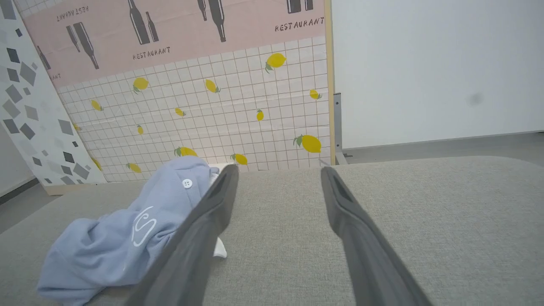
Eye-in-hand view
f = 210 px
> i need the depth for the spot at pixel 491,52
75.7 cm
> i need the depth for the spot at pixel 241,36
71.0 cm
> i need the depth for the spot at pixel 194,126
88.3 cm
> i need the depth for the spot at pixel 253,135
86.5 cm
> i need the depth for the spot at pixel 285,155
88.4 cm
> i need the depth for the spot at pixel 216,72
77.4 cm
